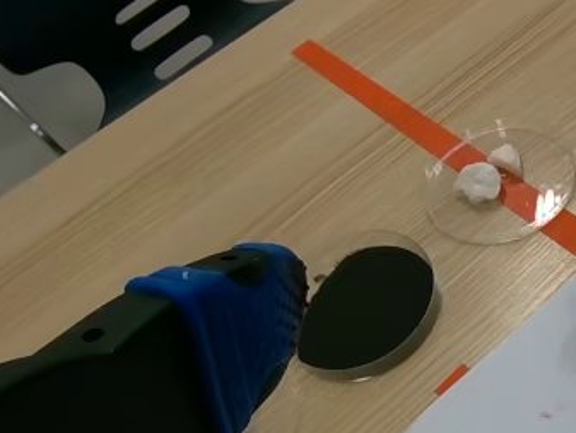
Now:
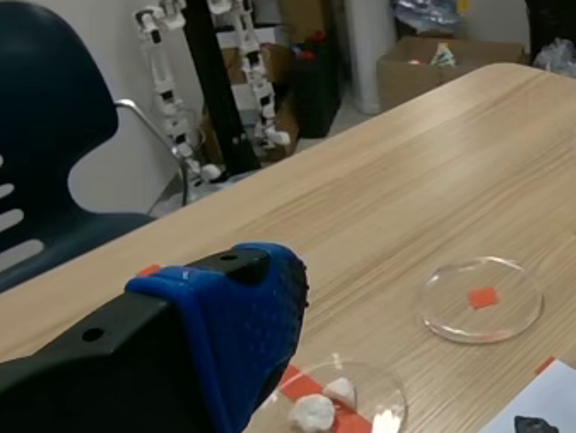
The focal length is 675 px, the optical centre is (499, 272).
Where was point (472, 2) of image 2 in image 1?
out of view
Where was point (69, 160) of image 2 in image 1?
out of view
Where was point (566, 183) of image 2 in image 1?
out of view
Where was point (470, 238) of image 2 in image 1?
out of view
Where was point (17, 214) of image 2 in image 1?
[184, 11]
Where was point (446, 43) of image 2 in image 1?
out of view
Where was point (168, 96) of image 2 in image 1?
out of view
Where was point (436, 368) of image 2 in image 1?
out of view
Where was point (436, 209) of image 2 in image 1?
out of view
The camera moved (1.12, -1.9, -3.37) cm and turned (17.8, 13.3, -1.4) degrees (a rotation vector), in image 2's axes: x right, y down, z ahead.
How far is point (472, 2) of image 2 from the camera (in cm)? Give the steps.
Same point in image 1: out of view, so can't triangulate
Estimated depth: about 253.5 cm
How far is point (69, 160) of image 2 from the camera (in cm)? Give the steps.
Same point in image 1: out of view, so can't triangulate
Estimated depth: about 104.1 cm
